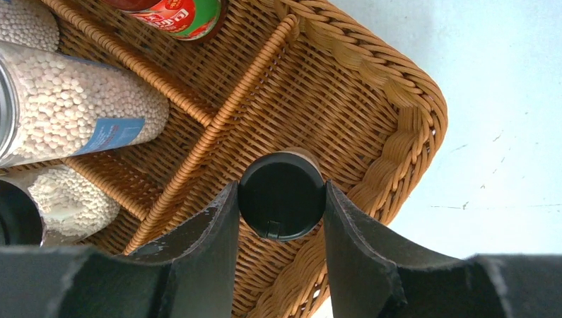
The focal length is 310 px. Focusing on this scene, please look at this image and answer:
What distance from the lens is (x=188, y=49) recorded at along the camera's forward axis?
25.3 centimetres

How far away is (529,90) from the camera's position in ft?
0.767

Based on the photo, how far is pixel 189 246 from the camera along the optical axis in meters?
0.075

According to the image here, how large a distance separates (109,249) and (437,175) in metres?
0.297

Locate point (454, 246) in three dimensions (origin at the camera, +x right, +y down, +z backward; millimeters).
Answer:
(148, 75, -258)

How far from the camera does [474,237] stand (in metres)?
0.255

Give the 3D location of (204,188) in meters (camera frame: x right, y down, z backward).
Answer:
(-0.066, 0.025, -0.267)

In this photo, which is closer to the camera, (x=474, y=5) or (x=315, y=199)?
(x=315, y=199)

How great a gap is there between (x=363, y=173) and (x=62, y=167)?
243mm

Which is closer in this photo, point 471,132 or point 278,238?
point 278,238

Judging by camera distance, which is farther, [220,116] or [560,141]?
[560,141]

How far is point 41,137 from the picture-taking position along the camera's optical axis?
144 millimetres

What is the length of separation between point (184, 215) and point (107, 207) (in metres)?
0.063

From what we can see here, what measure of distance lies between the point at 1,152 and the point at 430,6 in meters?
0.281

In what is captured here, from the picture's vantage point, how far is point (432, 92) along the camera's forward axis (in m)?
0.184

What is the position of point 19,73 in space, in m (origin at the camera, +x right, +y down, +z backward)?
(-0.111, -0.036, -0.129)

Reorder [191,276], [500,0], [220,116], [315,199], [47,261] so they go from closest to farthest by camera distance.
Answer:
[47,261] → [191,276] → [315,199] → [220,116] → [500,0]

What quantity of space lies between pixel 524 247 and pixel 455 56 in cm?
17.0

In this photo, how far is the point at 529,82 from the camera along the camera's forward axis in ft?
0.764

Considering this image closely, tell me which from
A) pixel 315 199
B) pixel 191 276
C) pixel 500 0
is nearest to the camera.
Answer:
pixel 191 276

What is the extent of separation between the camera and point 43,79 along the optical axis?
141 millimetres

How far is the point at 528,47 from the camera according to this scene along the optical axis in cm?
23.0

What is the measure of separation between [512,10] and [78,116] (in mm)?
306
